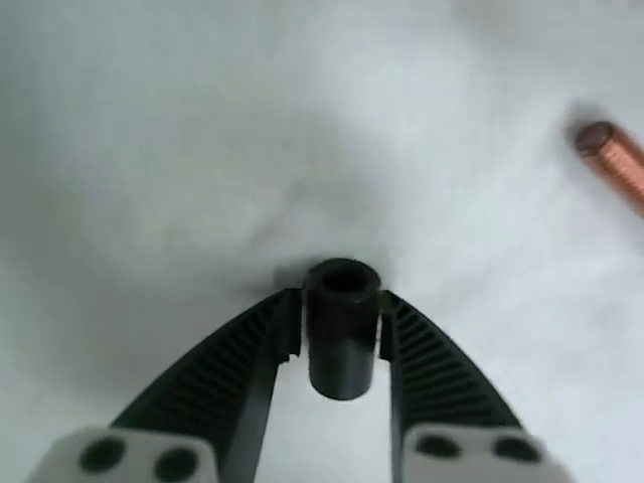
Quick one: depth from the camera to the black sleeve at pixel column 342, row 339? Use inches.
4.6 in
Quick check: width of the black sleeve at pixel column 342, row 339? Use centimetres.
1.9 cm
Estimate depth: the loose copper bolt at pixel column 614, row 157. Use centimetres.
9.8 cm
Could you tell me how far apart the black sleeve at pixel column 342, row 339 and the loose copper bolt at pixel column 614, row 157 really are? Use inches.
3.0 in
